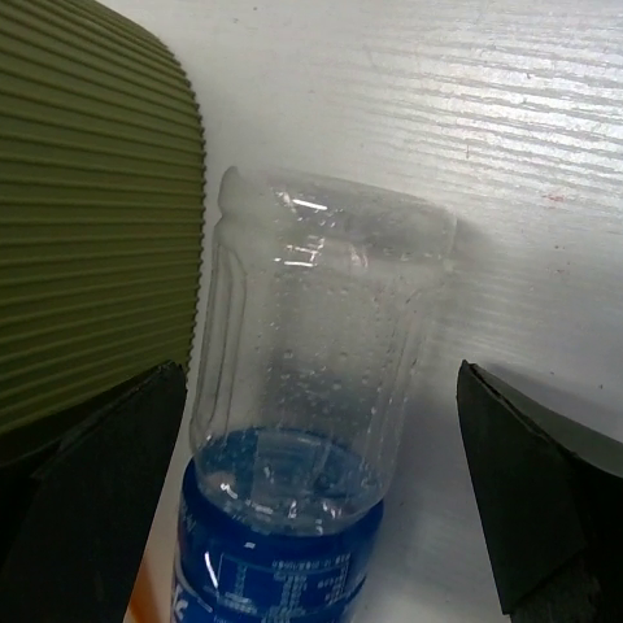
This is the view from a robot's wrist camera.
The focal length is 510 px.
**Which vertical edge of the picture, right or left, is nearest to the bin located at 56,195?**
left

**Starting at the middle of the photo, does the path to the bin located at 56,195 head away from or towards the right border?**
away from

